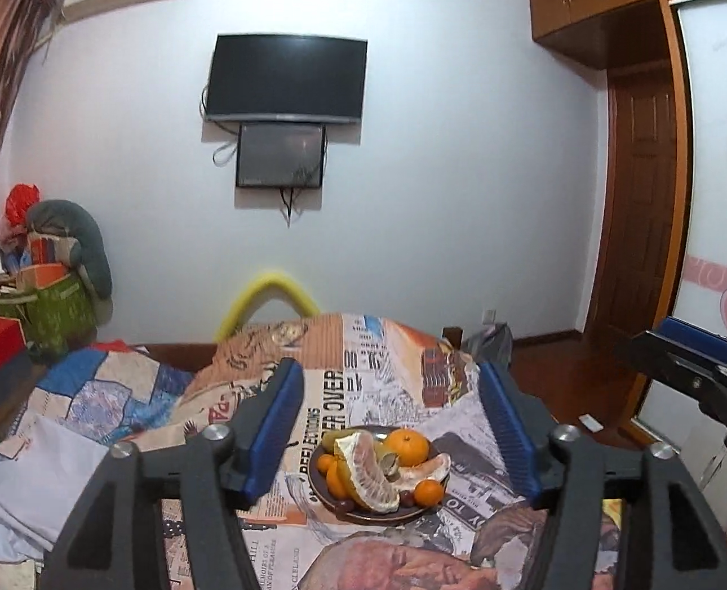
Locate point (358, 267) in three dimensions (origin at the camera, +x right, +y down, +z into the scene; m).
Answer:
(-0.027, -0.136, 1.731)

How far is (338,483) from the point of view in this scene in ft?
1.267

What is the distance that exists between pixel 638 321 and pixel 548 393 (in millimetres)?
791

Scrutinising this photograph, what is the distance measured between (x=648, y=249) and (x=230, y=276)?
7.788ft

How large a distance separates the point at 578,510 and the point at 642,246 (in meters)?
2.312

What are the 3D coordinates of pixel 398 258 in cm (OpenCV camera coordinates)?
(18.0, -18.9, 176.4)

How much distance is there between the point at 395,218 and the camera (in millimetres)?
1695

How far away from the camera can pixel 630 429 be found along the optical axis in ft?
3.750

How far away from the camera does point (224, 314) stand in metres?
1.632

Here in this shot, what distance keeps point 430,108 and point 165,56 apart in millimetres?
1388

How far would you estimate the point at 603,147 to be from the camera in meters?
1.817

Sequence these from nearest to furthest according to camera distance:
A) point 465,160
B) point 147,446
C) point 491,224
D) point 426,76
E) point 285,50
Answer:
point 147,446, point 285,50, point 426,76, point 465,160, point 491,224

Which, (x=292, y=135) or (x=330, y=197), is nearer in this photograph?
(x=292, y=135)

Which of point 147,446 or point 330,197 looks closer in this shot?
point 147,446

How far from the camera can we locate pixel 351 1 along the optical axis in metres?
1.284

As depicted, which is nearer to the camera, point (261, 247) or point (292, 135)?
point (292, 135)

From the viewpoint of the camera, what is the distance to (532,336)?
218.4 centimetres

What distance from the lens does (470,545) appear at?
0.318 meters

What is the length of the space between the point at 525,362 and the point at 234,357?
71.18 inches

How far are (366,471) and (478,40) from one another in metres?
2.055

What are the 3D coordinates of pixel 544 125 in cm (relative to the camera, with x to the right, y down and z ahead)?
(109.1, -103.2, 171.9)

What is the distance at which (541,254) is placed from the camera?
1.987 meters

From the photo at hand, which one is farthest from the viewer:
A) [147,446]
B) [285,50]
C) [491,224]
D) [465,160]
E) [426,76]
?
[491,224]
